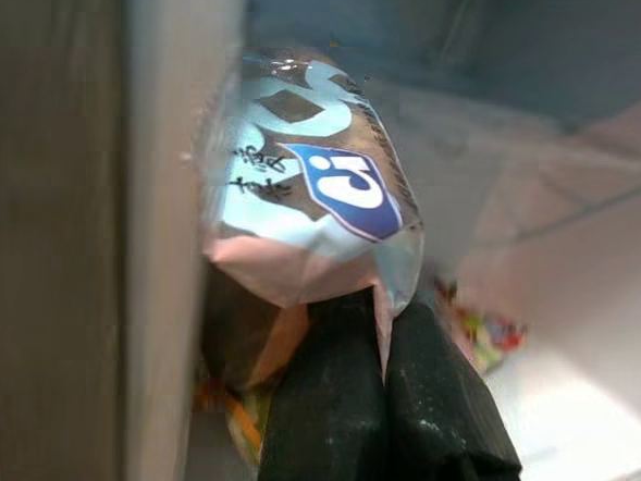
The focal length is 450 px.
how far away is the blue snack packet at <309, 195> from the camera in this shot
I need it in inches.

2.6 inches

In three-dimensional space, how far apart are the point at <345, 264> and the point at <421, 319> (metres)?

0.017 metres

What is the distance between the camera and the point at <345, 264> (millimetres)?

64 millimetres

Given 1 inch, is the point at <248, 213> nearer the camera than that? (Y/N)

N

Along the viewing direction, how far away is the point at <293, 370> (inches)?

2.6 inches

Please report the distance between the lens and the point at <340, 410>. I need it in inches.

2.3 inches

